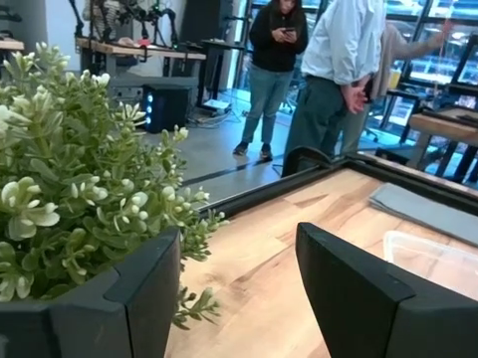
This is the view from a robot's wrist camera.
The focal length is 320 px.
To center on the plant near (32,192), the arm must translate left.
